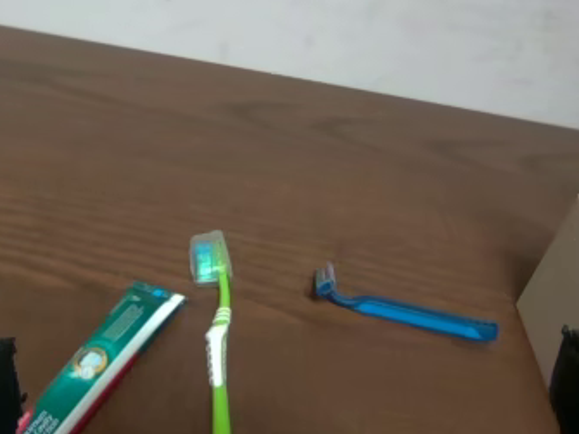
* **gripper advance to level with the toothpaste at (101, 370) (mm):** 118
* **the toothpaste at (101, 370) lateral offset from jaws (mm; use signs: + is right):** -79
